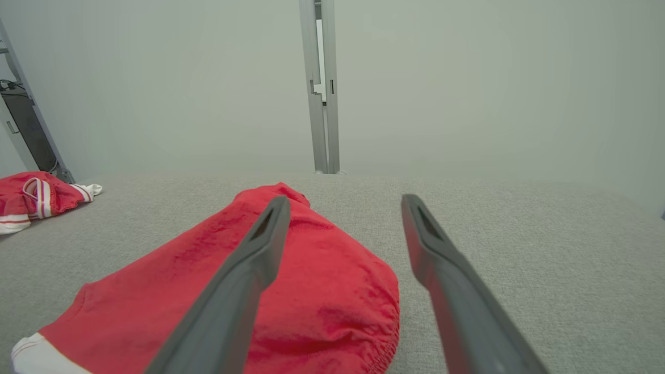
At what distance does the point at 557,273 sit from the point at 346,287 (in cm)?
23.3

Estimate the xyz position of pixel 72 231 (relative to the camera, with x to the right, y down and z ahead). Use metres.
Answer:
(-0.362, 0.062, 0.383)

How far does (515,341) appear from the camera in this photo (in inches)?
2.25

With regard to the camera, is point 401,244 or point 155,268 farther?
point 401,244

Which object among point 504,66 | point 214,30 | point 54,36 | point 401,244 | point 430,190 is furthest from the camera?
point 54,36

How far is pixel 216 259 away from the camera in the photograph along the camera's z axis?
241 millimetres

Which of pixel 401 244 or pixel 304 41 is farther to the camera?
pixel 304 41

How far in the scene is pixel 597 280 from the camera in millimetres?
264

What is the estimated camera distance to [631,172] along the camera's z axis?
2.253 feet

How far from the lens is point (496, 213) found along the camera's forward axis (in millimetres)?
373

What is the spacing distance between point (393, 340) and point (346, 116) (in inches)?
25.45

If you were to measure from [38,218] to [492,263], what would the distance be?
63.3 cm

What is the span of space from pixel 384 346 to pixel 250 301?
133 mm

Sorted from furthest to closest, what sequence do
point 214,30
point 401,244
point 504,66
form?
point 214,30 > point 504,66 > point 401,244

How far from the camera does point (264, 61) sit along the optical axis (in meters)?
0.73

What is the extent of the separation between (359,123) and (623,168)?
691 mm

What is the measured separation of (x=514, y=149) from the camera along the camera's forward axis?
0.72 metres

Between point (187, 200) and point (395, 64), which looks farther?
point (395, 64)

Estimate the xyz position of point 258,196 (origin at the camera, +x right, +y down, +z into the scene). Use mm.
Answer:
(-65, 8, 249)

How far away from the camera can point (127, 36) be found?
75.7 centimetres

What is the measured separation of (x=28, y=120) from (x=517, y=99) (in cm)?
153.2

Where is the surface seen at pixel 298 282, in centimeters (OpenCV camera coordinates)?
(-2.3, 6.6, 19.3)

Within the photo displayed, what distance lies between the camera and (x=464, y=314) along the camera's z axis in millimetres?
65
